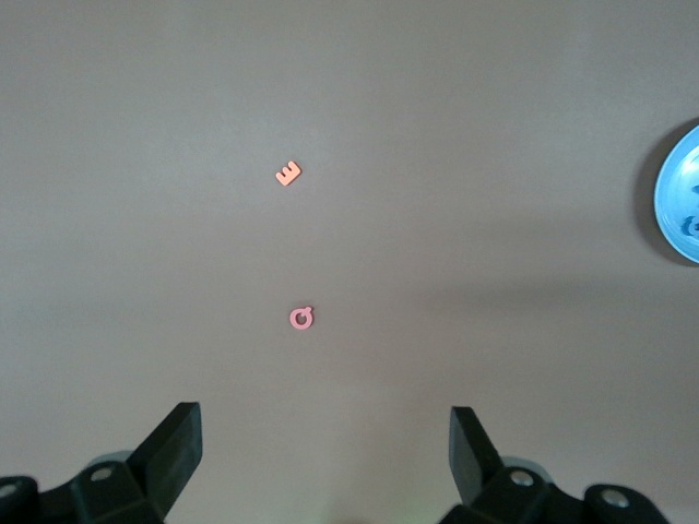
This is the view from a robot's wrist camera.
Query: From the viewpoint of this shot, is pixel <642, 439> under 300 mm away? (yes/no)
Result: no
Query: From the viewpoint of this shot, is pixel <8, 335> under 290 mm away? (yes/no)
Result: no
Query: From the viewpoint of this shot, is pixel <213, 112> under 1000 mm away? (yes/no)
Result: yes
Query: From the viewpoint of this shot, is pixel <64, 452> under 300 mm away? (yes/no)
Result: no
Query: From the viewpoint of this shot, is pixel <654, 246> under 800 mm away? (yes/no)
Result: yes
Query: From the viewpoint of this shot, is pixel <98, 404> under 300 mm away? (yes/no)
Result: no
